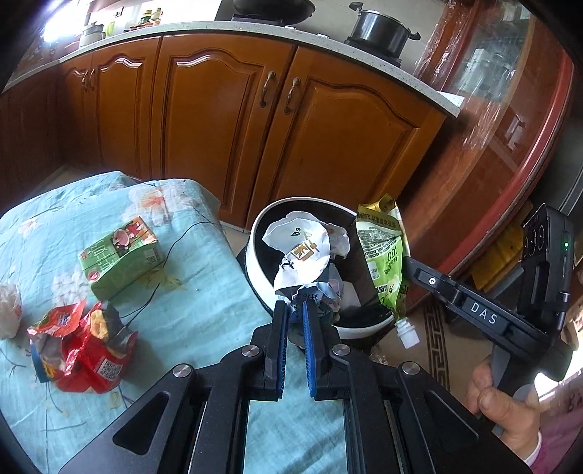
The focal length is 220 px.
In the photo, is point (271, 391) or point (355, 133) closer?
point (271, 391)

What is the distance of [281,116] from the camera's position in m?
0.54

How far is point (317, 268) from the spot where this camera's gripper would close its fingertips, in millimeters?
28

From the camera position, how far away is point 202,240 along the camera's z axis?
23.1 centimetres

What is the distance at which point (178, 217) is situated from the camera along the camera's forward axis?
240 millimetres

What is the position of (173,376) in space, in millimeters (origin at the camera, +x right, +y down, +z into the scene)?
(-42, 43, 60)

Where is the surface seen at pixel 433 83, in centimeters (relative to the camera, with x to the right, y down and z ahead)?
(56.9, -68.0, 60.1)

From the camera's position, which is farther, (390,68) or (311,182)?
(311,182)

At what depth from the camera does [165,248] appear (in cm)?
20.8

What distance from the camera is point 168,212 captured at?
242mm

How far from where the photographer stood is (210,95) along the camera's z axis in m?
0.52

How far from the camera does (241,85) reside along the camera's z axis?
48.9 cm

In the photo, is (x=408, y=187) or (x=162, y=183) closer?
(x=162, y=183)

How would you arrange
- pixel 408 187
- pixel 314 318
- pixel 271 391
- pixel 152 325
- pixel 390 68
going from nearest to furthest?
pixel 271 391 → pixel 314 318 → pixel 152 325 → pixel 390 68 → pixel 408 187

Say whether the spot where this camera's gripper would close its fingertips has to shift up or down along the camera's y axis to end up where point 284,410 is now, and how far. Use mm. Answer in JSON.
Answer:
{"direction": "down", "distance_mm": 90}

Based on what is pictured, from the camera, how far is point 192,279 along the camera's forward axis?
0.20m

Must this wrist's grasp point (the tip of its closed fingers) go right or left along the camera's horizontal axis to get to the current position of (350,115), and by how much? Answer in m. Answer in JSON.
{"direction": "right", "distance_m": 0.148}

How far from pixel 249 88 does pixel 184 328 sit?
607mm

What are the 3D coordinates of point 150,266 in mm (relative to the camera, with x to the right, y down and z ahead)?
(-138, 16, 184)

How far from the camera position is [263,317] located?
19.3cm

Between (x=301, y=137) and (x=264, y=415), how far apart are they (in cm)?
62.7

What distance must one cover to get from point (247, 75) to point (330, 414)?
70.2cm

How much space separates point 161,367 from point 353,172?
647 millimetres

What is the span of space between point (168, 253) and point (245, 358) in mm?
176

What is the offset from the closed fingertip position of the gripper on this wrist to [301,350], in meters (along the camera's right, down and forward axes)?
(0.006, 0.054, 0.055)

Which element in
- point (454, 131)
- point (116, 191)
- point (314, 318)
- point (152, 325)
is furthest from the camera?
point (454, 131)
